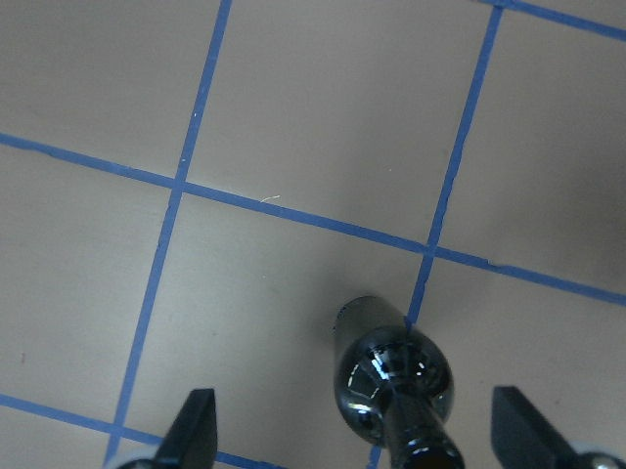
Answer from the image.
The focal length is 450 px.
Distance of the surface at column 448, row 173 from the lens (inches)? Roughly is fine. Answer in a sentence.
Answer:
From the viewpoint of this photo, the surface at column 448, row 173 is 17in away.
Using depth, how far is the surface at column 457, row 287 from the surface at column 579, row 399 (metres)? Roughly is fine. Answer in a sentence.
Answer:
The 3D distance between the surface at column 457, row 287 and the surface at column 579, row 399 comes to 0.16m.
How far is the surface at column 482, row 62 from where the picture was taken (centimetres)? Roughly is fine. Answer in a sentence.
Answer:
From where the picture was taken, the surface at column 482, row 62 is about 42cm away.
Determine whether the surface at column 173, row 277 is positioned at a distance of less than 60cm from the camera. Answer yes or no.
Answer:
Yes.
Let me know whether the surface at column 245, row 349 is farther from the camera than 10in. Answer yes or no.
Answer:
Yes.
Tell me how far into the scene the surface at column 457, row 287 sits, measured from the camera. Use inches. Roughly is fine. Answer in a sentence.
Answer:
The surface at column 457, row 287 is at a depth of 17in.
